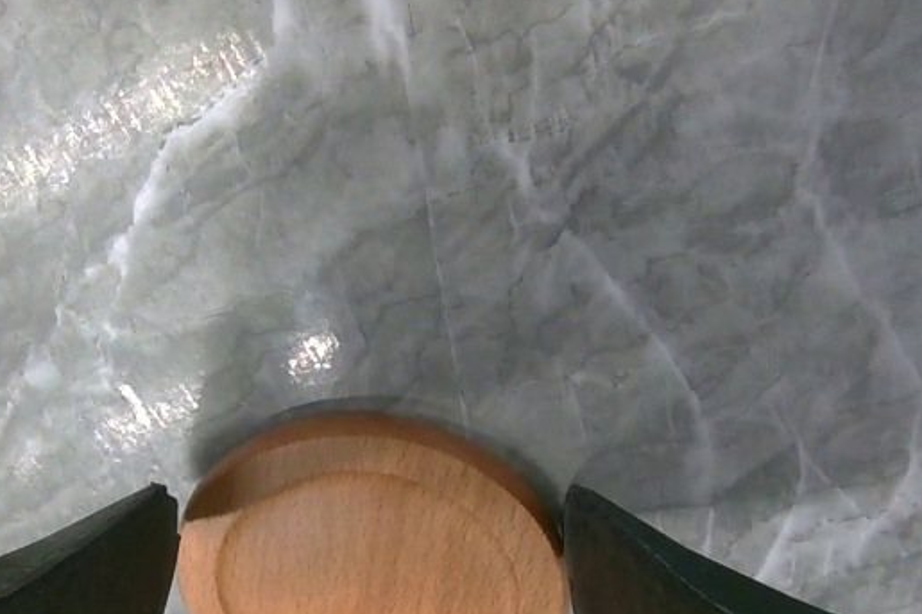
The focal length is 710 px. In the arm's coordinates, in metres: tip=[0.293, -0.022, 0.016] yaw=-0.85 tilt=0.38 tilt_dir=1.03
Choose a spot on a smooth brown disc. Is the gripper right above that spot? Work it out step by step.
Smooth brown disc: pixel (373, 570)
Where the gripper would land: (368, 502)
Offset right in the picture ≈ 0.001 m
Offset up in the picture ≈ -0.017 m
Picture right, in the arm's axes = (cos(yaw), sin(yaw)) = (cos(-0.85), sin(-0.85)) = (0.660, -0.751)
Picture up, in the arm's axes = (-sin(yaw), cos(yaw)) = (0.751, 0.660)
Move = offset right × picture right + offset up × picture up = 0.001 × (0.660, -0.751) + (-0.017) × (0.751, 0.660) = (-0.012, -0.012) m
New position = tip + move = (0.293, -0.022) + (-0.012, -0.012) = (0.281, -0.034) m
Distance to move = √((-0.012)² + (-0.012)²) = 0.017 m
Lined up (within 0.02 m)? 0.017 < 0.02, so yes
